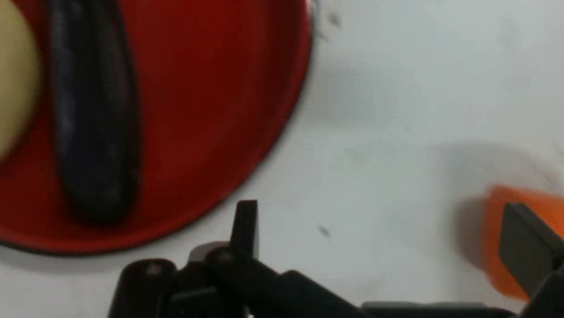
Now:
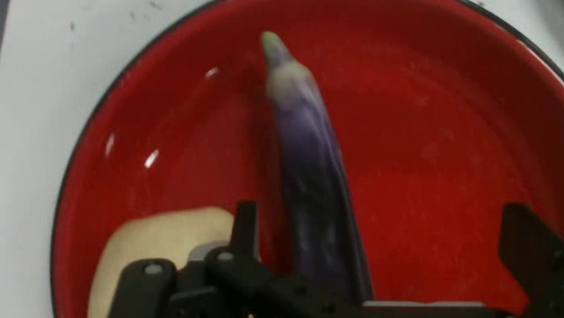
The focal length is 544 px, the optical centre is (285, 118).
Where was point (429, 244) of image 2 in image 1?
[177, 24]
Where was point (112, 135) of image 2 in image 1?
out of view
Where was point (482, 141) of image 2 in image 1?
out of view
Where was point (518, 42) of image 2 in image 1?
out of view
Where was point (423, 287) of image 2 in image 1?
[171, 58]
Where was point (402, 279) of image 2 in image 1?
[154, 52]
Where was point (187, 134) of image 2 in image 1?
out of view
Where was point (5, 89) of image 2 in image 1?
out of view
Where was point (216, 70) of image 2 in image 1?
out of view
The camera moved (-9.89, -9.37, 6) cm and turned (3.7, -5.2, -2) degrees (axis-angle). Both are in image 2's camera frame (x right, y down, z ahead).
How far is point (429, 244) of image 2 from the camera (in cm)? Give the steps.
Same point in image 1: (177, 24)
Lens distortion: small
With the camera's turn undone = (177, 24) rotated by (-3.7, 5.2, 2) degrees = (231, 58)
Disparity in x = 231 - 429 = -198 px
Pixels from centre = 231 - 285 = -54 px
Depth = (focal length · move right - pixels from centre · move ahead) / disparity = (544 · (-9.89) - (-54) · 6) / (-198) = (-5380.16 - (-324)) / (-198) = -5056.16 / (-198) = 25.5 cm
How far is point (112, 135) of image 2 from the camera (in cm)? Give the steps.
Same point in image 1: out of view, so can't triangulate
Estimated depth ≈ 26.1 cm
